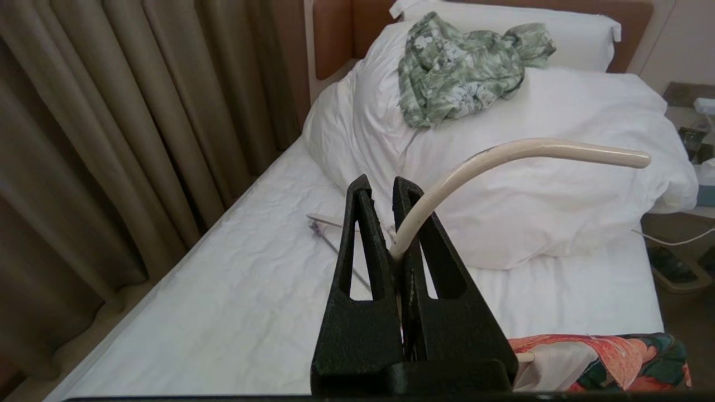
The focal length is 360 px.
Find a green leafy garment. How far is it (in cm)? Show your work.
Pixel: (460, 70)
Edge pixels: (399, 66), (522, 79)
Size in pixels = sqrt((522 - 399)^2 + (79 - 66)^2) = 124 px
True size ≈ 31.2 cm
Distance from the camera = focal length * true size / size in pixels = 360 * 31.2 / 124 = 90.6 cm
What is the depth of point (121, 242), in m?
1.60
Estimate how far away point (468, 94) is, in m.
0.87
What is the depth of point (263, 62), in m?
1.94
